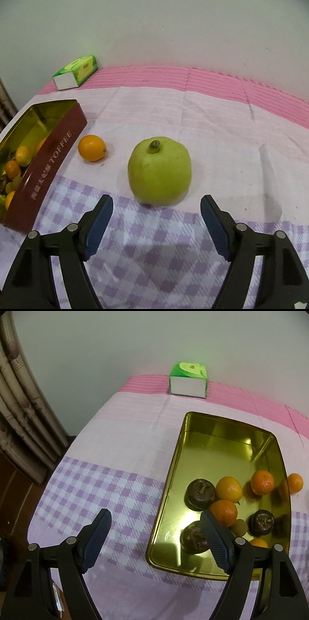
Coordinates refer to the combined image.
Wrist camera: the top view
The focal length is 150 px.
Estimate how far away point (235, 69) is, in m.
0.322
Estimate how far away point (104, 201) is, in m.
0.097
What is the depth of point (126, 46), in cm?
35.0
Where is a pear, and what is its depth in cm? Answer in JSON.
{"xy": [159, 170], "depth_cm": 12.0}
